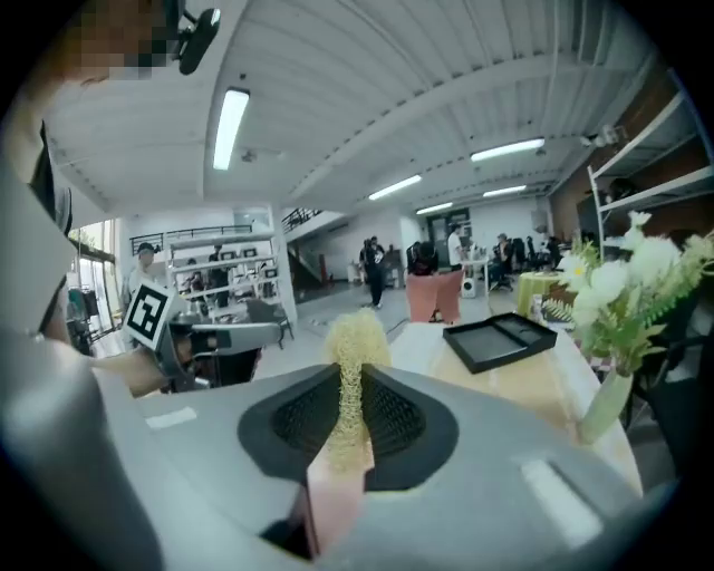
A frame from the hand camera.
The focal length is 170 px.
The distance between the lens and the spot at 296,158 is 2.31 meters.
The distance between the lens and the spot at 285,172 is 2.63 meters.
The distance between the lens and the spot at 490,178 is 3.29 meters.
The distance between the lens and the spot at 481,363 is 0.33 meters.
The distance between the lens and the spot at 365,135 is 1.91 meters.
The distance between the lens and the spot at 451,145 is 2.23 meters.
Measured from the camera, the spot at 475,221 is 4.34 meters away.
